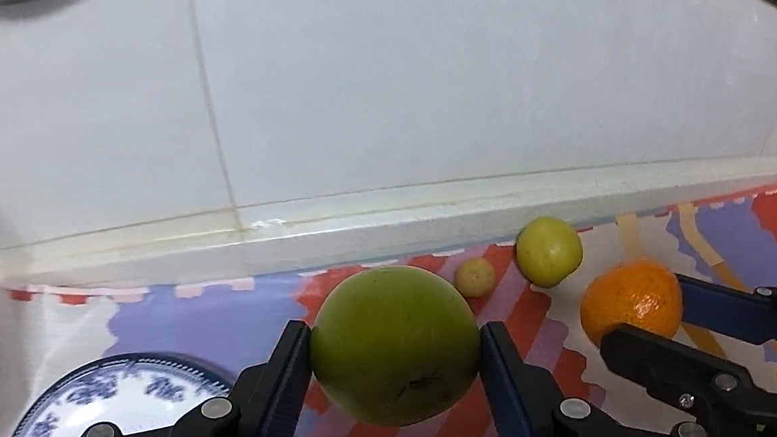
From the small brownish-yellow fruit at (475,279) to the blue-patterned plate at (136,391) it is 24.0 cm.
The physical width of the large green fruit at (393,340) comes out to 4.5 cm.
